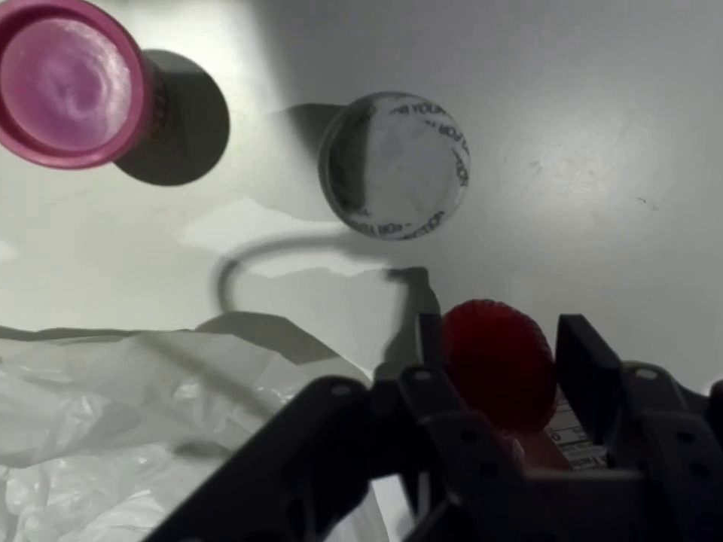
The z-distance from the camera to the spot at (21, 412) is 207 mm.
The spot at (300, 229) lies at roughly 237 mm from the camera.
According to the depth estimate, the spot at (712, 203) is 240 mm from the camera.
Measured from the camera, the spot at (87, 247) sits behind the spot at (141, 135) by 54 mm.
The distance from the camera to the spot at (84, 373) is 197 mm.
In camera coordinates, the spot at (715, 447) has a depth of 90 mm.
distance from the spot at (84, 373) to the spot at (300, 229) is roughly 96 mm
